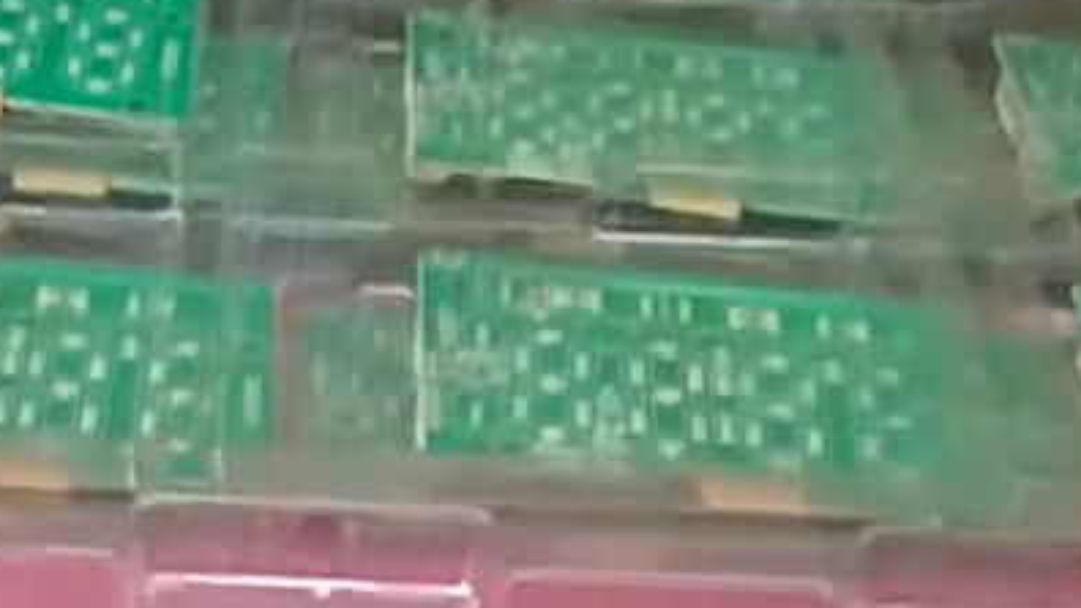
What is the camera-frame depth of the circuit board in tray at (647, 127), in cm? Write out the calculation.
Opposite edges: (402, 89), (892, 143)
Actual span parallel to the image plane ≈ 9.4 cm
Apparent span = √((892 - 402)² + (143 - 89)²) = 493 px
Focal length ≈ 1890 px
Distance from the camera = focal length · actual span / apparent span = 1890 · 9.4 / 493 = 36.0 cm
